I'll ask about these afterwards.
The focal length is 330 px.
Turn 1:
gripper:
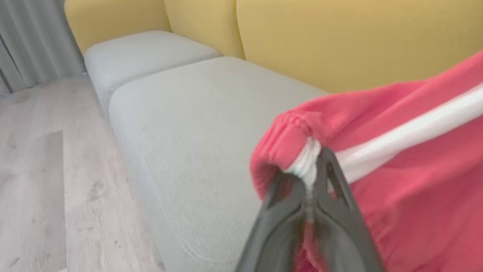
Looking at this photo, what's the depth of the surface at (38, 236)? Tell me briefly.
Around 121.9cm.
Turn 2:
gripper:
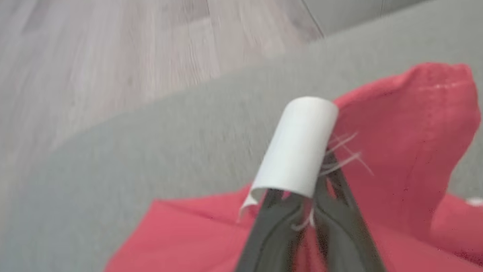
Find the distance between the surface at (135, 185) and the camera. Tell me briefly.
25.5cm or so.
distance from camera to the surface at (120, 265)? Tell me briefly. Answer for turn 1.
About 100.5cm.
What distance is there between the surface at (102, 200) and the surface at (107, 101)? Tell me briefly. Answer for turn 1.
Around 42.4cm, point to point.
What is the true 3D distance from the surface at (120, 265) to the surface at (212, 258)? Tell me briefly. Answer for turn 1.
Roughly 59.8cm.
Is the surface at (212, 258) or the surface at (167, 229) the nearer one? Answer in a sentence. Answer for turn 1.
I'd say the surface at (212, 258).
